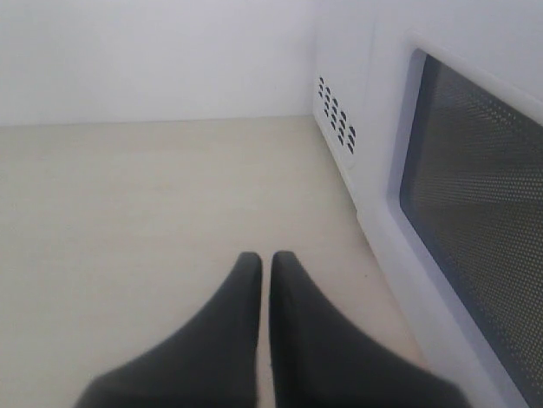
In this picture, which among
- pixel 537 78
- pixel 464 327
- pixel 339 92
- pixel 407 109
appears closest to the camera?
pixel 537 78

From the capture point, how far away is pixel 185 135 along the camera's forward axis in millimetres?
630

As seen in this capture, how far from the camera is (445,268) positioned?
292 millimetres

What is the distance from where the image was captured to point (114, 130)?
64.6cm

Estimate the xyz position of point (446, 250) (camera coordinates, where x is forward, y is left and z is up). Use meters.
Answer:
(0.289, -0.117, -0.031)

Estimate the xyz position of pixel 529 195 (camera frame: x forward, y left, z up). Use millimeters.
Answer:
(206, -123, 4)

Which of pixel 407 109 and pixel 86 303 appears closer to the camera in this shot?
pixel 407 109

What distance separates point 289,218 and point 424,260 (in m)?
0.175

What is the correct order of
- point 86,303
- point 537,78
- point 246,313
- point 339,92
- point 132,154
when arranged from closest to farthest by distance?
point 246,313 < point 537,78 < point 86,303 < point 339,92 < point 132,154

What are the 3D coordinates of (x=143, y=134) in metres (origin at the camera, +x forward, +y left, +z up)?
(0.634, 0.191, 0.103)

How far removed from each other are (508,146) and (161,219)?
0.346 metres

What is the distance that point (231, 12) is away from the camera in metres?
0.575

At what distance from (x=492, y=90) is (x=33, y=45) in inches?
23.06

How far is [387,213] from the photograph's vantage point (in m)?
0.377

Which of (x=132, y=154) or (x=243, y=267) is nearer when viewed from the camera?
(x=243, y=267)

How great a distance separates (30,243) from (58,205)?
0.066m

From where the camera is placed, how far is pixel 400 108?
328mm

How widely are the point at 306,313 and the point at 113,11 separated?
59.0 centimetres

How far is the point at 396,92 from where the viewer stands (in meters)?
0.331

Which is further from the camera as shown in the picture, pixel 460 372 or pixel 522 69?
pixel 460 372

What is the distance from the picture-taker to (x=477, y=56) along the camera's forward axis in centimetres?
21.9

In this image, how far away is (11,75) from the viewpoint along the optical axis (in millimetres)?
596

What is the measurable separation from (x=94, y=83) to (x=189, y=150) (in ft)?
0.577
